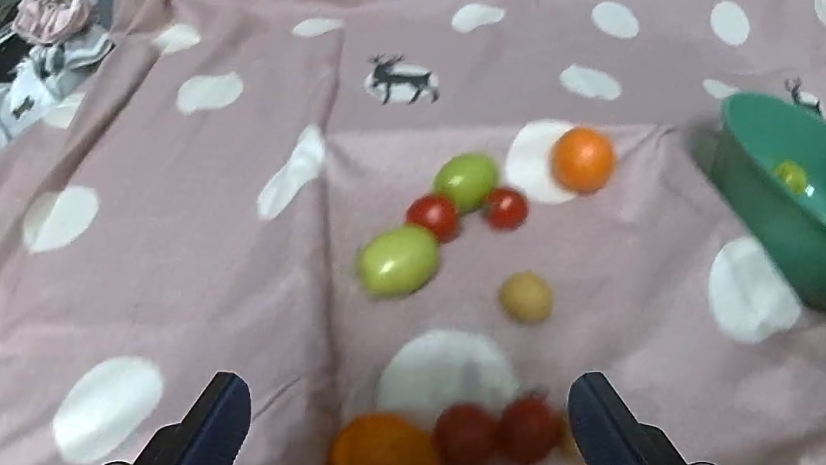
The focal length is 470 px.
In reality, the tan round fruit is 3.0 cm wide.
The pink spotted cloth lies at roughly 22.9 cm from the camera.
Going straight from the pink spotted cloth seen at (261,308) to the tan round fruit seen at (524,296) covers 13.6 cm.
